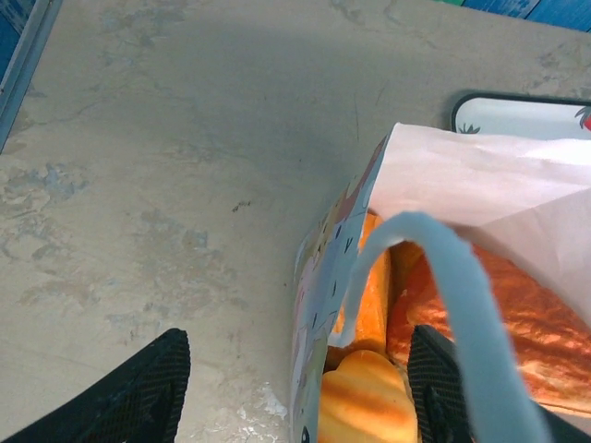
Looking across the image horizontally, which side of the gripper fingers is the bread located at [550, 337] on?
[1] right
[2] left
1
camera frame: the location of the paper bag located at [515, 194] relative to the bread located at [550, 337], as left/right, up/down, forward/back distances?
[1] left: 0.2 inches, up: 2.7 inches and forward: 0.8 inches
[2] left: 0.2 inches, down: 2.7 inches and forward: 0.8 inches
1
